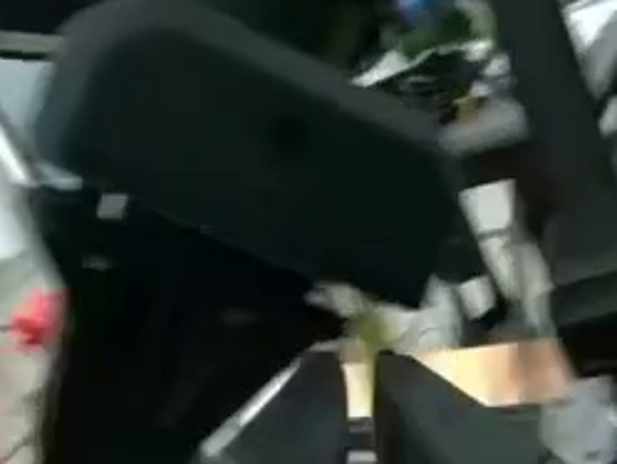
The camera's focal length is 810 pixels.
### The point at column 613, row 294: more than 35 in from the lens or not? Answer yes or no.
No.

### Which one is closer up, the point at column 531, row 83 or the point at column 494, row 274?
The point at column 531, row 83.

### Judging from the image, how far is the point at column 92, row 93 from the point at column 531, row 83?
15.2 in.

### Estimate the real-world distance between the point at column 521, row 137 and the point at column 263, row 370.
25.5 in.

